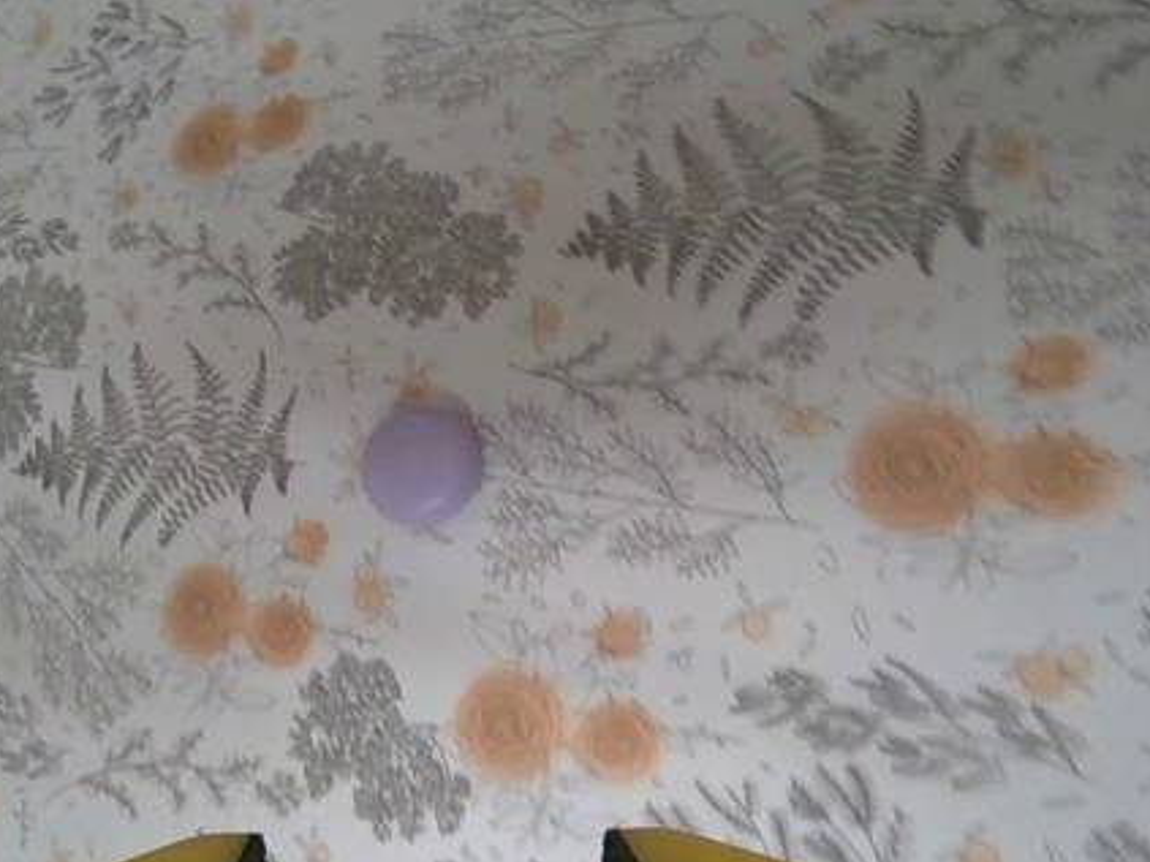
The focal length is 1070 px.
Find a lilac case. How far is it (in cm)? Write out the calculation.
Pixel: (422, 466)
Edges: (362, 466), (482, 466)
Apparent size = 482 - 362 = 120 px
True size: about 4.8 cm
Depth = focal length * true size / apparent size = 1070 * 4.8 / 120 = 42.8 cm
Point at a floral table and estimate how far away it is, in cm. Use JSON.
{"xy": [770, 232], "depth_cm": 41.2}
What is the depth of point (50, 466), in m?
0.519
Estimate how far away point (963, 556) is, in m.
0.356
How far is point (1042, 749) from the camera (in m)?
0.333
